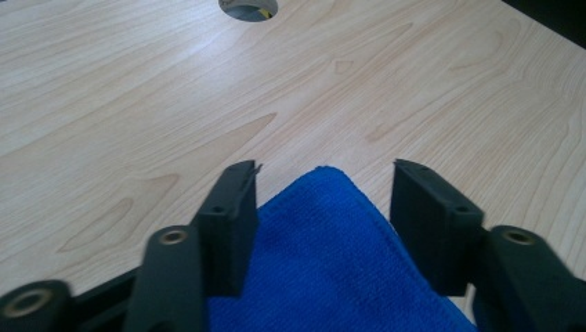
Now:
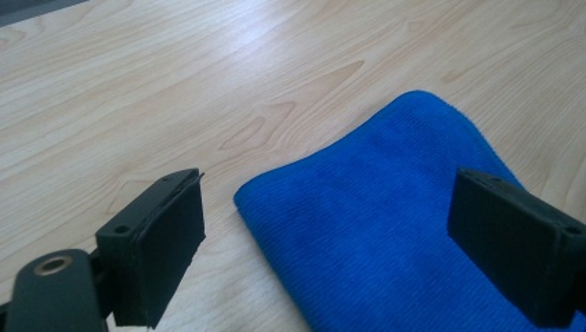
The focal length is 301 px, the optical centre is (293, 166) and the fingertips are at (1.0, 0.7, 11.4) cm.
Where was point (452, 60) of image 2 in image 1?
[382, 111]
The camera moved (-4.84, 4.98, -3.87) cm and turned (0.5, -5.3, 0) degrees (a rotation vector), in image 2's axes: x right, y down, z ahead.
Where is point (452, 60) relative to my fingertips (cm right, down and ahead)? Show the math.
Same point in image 1: (382, 111)
Lens distortion: small
With the camera's turn undone = (382, 111) rotated by (-0.5, 5.3, 0) degrees = (413, 112)
Shift in y = 112 − 60 = 52 px
Pixels from centre = 112 − 166 = -54 px
Depth = (focal length × move down − pixels from centre × move ahead) / shift = (301 × 4.98 − (-54) × (-3.87)) / 52 = (1498.98 − 208.98) / 52 = 1290 / 52 = 24.8 cm
Right of the camera = (x − centre x) × depth / focal length = (452 − 293) × 24.8 / 301 = 13.1 cm
Down from the camera = (y − centre y) × depth / focal length = (60 − 166) × 24.8 / 301 = -8.7 cm
Offset = (right, down, depth) − fingertips = (13.1, -8.7, 24.8) − (1.0, 0.7, 11.4) = (12.1, -9.4, 13.4) cm
If I closed now, would that point be between the fingertips? no
